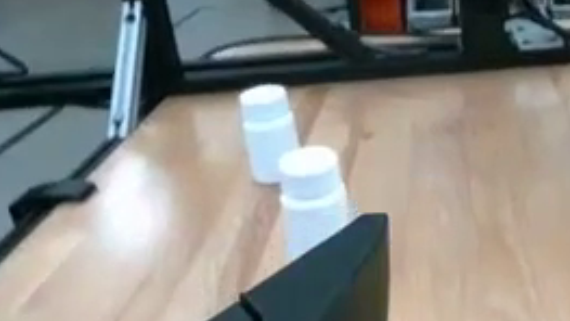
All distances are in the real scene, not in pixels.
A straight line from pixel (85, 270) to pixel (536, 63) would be 19 in long.
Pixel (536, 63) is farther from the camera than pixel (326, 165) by 12 in.
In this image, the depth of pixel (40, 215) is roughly 24 in.
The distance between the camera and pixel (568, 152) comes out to 21 in.
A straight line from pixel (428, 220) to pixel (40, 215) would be 12 in long.
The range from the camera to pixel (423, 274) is 17 in.
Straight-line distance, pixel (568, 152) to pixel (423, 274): 7 in.
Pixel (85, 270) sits 20 in from the camera.
